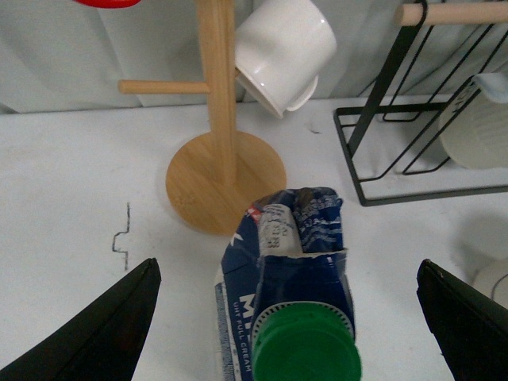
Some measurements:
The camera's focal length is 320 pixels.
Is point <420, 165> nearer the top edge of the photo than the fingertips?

yes

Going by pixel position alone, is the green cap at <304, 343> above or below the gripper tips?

below

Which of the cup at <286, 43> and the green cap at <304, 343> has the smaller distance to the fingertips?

green cap

